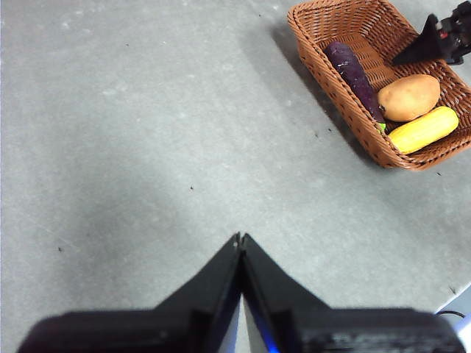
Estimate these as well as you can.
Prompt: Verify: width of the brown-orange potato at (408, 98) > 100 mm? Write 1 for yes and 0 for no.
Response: 0

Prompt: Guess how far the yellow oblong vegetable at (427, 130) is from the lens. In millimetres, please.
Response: Relative to the camera, the yellow oblong vegetable at (427, 130) sits at a depth of 422 mm.

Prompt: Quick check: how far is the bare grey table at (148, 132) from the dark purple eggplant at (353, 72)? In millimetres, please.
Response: A string stretched from the bare grey table at (148, 132) to the dark purple eggplant at (353, 72) would measure 286 mm.

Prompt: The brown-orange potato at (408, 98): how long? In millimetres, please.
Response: The actual length of the brown-orange potato at (408, 98) is close to 81 mm.

